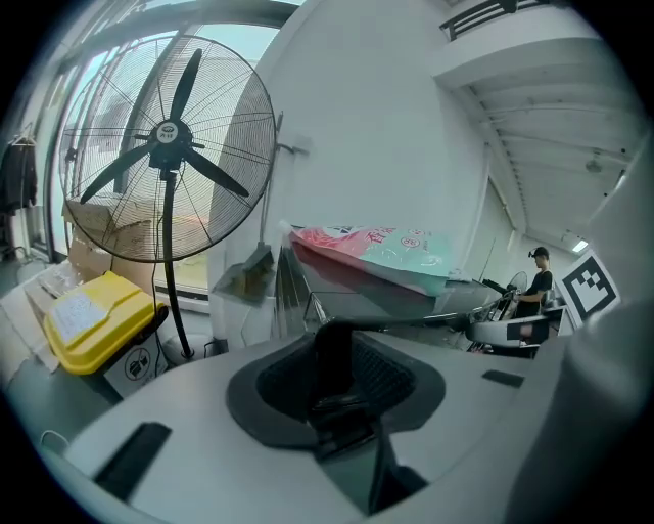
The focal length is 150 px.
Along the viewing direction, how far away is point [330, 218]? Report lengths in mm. 833 millimeters
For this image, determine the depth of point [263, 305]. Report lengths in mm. 651 millimeters
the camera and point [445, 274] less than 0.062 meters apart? No
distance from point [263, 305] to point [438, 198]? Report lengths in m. 1.458 meters
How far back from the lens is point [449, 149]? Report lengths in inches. 37.3 inches
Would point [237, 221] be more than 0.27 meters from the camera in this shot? Yes
